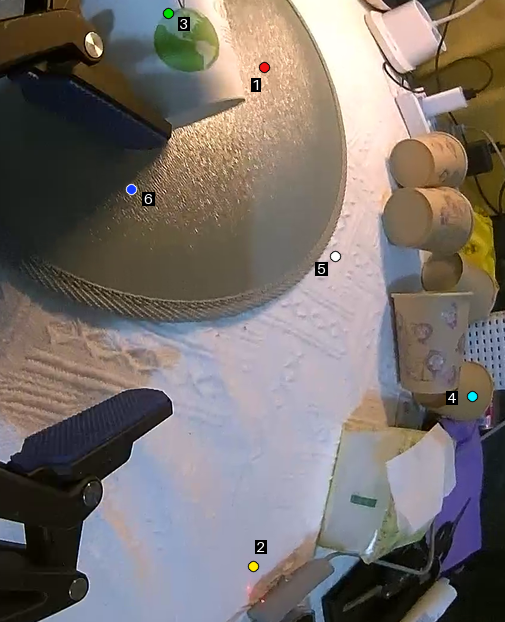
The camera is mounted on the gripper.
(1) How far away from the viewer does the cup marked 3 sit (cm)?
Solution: 8.7 cm
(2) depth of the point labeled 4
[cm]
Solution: 30.4 cm
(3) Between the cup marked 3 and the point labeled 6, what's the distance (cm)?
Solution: 7.6 cm
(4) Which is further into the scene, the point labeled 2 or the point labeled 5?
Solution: the point labeled 5
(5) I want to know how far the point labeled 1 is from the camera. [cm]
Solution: 20.8 cm
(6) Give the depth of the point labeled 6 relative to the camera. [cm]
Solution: 14.4 cm
